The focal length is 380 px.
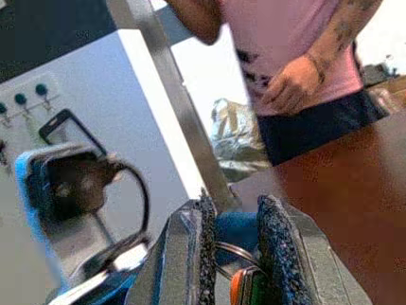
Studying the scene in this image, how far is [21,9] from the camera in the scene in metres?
0.63

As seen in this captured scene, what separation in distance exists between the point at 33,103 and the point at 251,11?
522mm

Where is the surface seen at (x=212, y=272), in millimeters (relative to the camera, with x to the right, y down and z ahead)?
(2, 25, 80)

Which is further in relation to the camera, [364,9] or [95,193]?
[364,9]

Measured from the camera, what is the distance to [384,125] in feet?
2.88

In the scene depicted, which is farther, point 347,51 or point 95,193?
point 347,51

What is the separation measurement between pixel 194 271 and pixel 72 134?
0.65 metres

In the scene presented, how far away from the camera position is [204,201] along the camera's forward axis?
0.10 metres

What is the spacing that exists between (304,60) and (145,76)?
0.33 meters

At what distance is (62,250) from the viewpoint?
0.23m

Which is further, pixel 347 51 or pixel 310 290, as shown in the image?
pixel 347 51

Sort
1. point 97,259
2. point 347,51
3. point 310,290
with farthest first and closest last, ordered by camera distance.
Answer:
point 347,51
point 97,259
point 310,290

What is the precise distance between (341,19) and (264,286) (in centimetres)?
81.0

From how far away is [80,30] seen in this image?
633 mm

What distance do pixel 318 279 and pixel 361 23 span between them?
82.9 cm

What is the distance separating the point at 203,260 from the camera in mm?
79

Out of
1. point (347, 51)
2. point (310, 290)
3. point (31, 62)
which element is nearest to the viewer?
point (310, 290)

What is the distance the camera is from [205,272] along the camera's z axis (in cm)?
7.7

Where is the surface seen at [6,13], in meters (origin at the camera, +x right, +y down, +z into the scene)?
(-0.328, -0.232, 0.635)

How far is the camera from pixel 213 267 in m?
0.08

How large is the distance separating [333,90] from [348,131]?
0.357 feet

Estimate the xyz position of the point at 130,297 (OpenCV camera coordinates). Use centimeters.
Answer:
(-1.4, 2.9, 7.4)

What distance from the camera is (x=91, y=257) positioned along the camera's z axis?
0.22m
